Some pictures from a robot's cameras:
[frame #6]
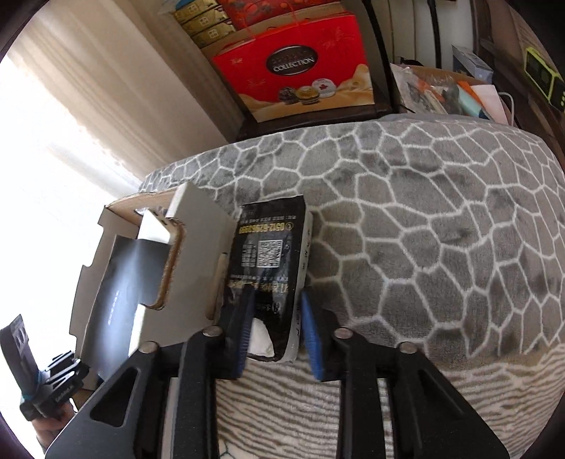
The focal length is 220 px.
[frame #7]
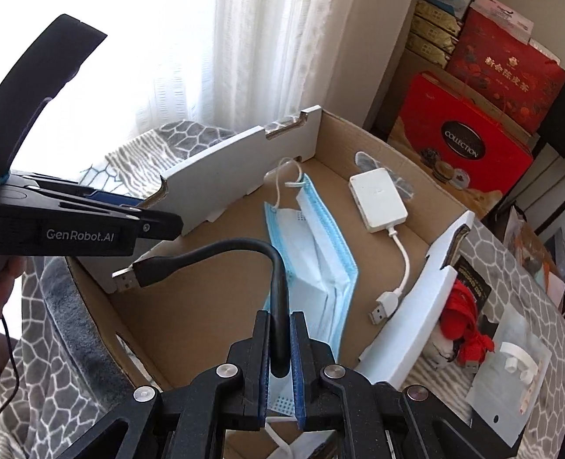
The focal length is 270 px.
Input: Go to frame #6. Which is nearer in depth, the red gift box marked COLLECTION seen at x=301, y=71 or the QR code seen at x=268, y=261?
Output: QR code
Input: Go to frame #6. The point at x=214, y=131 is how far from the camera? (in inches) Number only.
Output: 18.4
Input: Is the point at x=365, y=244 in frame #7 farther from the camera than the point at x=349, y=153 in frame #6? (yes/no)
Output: Yes.
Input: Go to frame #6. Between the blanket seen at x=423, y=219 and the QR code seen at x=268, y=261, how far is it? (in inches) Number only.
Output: 4.1
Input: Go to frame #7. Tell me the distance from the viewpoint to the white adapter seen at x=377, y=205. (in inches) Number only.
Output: 9.1
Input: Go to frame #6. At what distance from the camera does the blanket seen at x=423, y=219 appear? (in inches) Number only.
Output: 4.7
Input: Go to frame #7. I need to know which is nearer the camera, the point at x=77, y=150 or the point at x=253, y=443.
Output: point at x=253, y=443
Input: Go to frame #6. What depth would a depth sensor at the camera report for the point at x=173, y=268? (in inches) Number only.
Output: 4.6
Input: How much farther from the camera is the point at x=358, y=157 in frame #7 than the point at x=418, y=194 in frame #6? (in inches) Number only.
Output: 4.9
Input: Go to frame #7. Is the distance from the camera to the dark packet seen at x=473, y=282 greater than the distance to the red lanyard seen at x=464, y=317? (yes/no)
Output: Yes.
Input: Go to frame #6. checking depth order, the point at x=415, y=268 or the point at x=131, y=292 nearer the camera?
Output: point at x=415, y=268
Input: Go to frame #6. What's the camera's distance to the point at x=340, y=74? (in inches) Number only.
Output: 14.8
